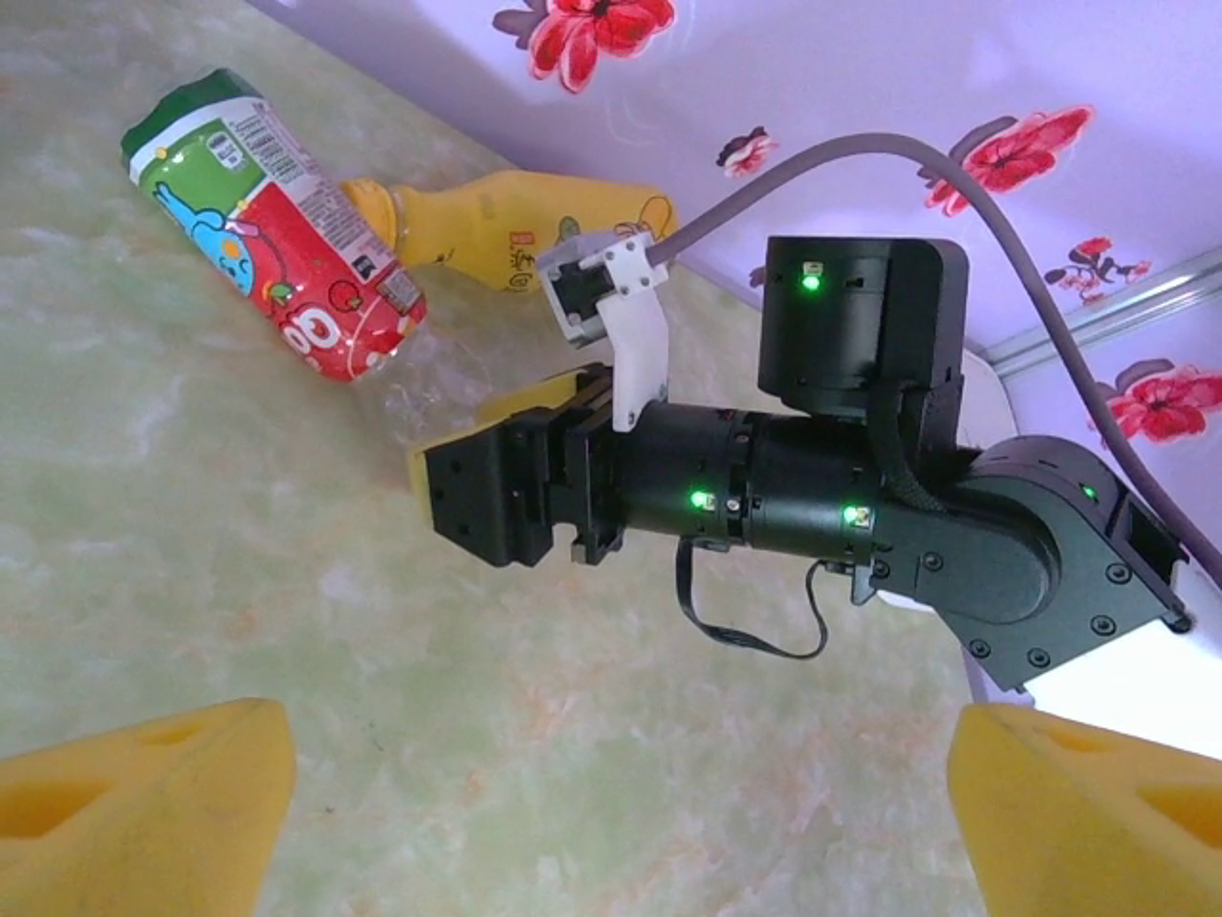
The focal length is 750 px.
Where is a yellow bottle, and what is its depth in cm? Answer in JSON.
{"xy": [485, 228], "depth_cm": 39.2}
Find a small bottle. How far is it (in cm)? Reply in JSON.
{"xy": [210, 153], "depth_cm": 28.3}
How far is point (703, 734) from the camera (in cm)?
44.5
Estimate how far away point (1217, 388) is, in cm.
68.5
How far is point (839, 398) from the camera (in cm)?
26.4
